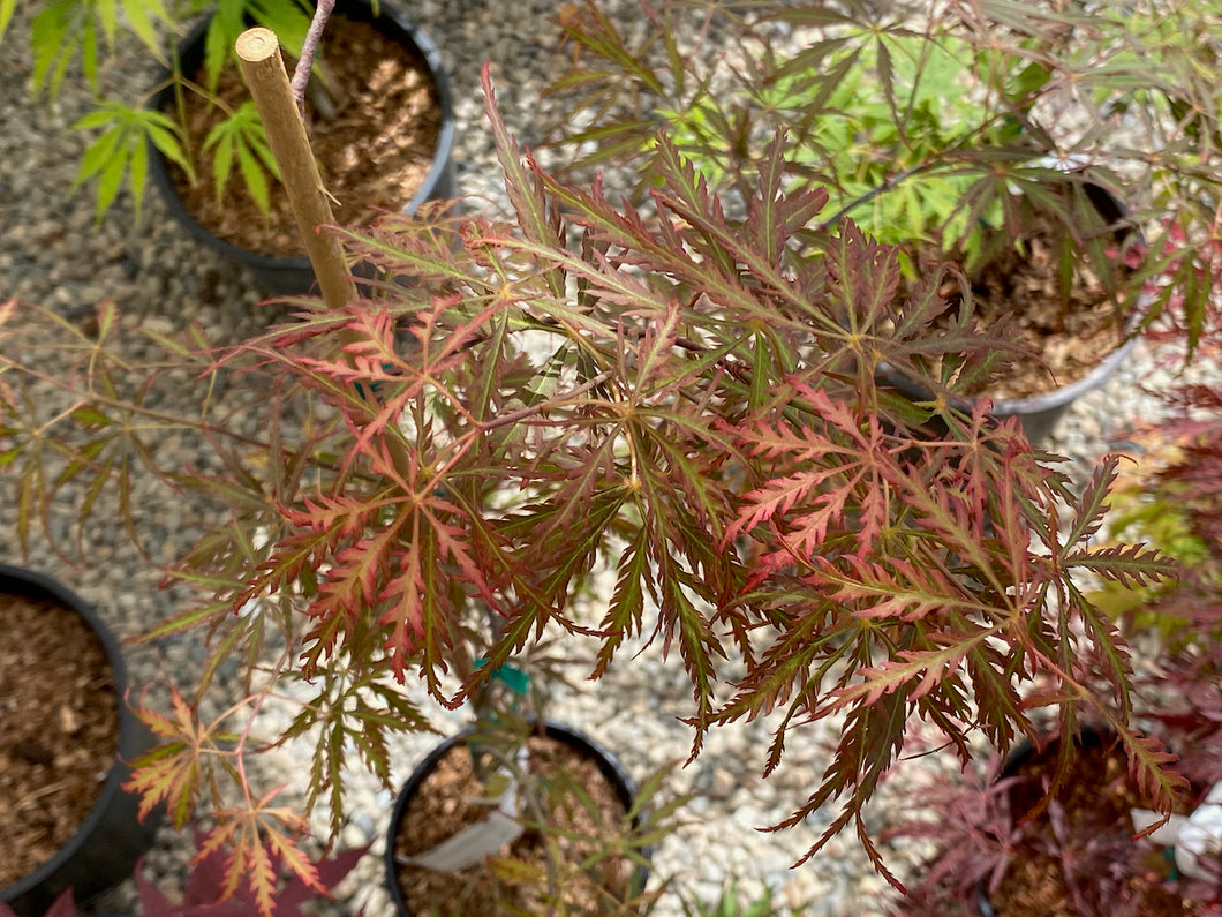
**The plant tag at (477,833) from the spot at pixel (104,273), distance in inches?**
24.0 in.

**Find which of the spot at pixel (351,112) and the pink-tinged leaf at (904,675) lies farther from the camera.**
The spot at pixel (351,112).

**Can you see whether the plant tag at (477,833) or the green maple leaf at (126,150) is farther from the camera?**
The green maple leaf.

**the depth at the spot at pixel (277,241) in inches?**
49.0 in.

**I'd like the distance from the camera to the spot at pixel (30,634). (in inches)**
43.9 in.

